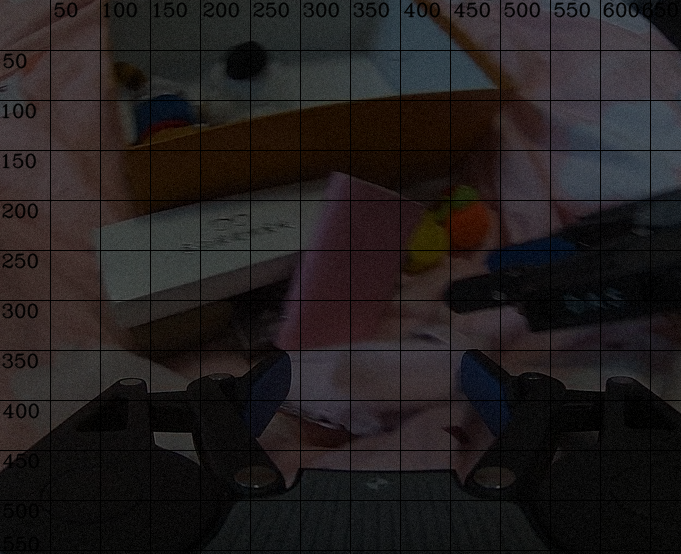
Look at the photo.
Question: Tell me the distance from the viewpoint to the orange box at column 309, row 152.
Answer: 0.240 meters.

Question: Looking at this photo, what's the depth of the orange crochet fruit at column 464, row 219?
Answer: 0.311 meters.

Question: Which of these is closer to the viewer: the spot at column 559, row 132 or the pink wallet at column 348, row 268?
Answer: The pink wallet at column 348, row 268.

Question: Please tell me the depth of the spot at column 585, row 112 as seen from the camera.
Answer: 0.315 meters.

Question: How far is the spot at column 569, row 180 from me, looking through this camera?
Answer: 0.316 meters.

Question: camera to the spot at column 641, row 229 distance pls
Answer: 0.155 meters.

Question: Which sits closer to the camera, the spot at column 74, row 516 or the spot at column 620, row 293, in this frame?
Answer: The spot at column 74, row 516.

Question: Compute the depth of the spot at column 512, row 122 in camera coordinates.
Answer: 0.348 meters.

